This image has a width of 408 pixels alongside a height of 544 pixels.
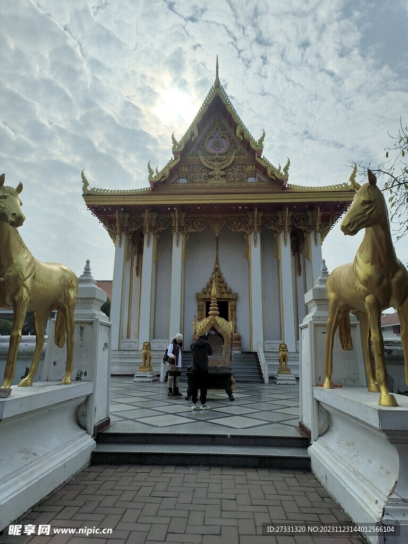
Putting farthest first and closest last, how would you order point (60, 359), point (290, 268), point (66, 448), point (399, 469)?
point (290, 268)
point (60, 359)
point (66, 448)
point (399, 469)

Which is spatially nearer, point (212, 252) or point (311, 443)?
point (311, 443)

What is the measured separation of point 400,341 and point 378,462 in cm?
363

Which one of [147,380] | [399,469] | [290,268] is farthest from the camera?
[290,268]

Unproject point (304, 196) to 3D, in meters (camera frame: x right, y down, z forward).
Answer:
(3.31, -2.50, 11.23)

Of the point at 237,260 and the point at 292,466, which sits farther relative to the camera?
the point at 237,260

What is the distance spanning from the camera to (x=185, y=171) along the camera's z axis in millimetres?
12391

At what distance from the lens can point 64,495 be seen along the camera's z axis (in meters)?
2.52

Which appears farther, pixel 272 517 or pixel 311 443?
pixel 311 443

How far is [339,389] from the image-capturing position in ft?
9.83

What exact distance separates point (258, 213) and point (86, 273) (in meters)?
8.58

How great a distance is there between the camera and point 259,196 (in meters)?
11.1

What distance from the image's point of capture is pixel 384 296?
2.34 metres

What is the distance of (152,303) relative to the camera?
1135cm

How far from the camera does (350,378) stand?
3252 millimetres

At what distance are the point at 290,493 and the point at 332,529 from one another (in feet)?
1.73

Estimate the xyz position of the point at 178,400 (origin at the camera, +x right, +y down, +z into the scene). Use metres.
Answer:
(-0.44, 2.26, 5.95)

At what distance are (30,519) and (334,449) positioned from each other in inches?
88.4

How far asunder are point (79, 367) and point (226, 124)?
11665 mm

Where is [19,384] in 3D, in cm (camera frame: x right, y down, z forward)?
(-158, 97, 291)

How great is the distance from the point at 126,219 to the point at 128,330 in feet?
12.9

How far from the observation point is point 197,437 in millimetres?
3436

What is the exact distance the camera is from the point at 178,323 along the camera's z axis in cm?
1095
